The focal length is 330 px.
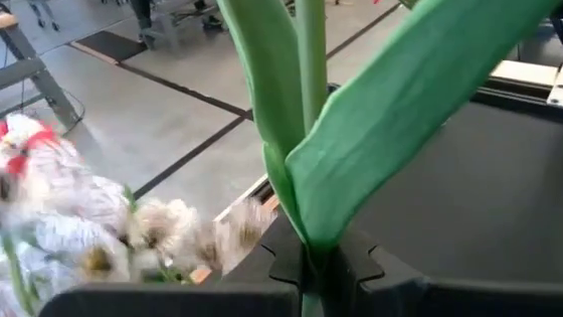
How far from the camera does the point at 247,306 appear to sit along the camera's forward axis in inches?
1.34

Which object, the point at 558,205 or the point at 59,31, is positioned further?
the point at 59,31

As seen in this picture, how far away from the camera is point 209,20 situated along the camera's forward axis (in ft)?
12.12

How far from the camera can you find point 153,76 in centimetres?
318.4

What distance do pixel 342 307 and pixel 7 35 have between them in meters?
3.14

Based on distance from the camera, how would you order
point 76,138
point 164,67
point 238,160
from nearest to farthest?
point 238,160, point 76,138, point 164,67

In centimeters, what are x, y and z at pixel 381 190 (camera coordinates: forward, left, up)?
(50.3, -15.5, -5.0)

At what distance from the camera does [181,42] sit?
3705 millimetres

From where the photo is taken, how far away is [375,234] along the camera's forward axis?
44.5 cm

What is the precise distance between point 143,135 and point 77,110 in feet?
3.24

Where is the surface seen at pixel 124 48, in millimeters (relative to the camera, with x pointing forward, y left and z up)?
(3889, 1886, 1313)

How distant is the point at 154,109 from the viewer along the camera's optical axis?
2.70 metres

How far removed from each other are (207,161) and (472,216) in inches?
69.99

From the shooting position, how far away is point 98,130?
8.505ft

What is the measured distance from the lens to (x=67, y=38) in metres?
4.39

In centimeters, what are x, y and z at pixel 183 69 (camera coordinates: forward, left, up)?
(319.0, 96.0, 86.5)

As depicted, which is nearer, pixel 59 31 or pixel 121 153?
pixel 121 153

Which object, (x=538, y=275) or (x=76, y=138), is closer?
(x=538, y=275)

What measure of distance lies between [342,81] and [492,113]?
2.06m

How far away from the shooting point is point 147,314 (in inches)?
1.34

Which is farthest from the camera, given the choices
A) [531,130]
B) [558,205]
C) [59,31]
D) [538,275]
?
[59,31]

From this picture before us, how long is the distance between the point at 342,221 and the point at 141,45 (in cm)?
440.2

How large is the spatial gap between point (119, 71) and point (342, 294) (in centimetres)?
388.0
